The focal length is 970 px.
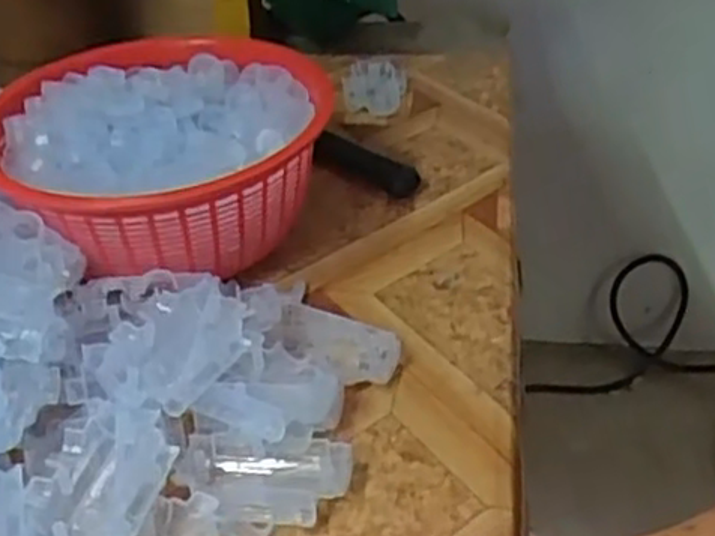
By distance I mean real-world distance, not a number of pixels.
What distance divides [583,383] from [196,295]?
1209 mm

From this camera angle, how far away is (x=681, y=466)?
147.2 cm

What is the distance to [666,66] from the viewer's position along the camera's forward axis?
49.50 inches

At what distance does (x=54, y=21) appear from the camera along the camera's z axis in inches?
30.27

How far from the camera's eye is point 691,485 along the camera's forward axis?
4.796ft

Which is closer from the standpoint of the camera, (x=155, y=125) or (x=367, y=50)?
(x=155, y=125)

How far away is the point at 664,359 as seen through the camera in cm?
152.4

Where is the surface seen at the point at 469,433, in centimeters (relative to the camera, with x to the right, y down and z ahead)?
(4.8, 7.1, 42.0)

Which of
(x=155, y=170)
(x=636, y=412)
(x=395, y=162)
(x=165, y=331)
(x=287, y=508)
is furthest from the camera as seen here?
(x=636, y=412)

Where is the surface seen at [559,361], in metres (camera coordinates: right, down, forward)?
(0.329, 0.151, 1.585)

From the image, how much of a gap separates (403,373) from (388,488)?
0.224 feet

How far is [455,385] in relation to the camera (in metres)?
0.449

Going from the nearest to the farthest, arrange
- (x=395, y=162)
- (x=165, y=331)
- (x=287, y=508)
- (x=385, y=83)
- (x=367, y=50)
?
(x=287, y=508) < (x=165, y=331) < (x=395, y=162) < (x=385, y=83) < (x=367, y=50)

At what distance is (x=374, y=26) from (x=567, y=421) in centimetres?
86.1

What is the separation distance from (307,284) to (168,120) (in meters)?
0.131

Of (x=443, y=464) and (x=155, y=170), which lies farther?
(x=155, y=170)

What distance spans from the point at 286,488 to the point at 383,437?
0.054m

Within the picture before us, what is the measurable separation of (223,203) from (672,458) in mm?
1182

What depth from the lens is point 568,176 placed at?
134.1cm

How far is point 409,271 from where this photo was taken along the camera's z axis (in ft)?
1.711

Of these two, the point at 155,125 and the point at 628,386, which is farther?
the point at 628,386

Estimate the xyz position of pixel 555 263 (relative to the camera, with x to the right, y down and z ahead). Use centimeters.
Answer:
(29.2, -0.7, 143.3)

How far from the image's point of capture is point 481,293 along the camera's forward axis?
0.501 meters
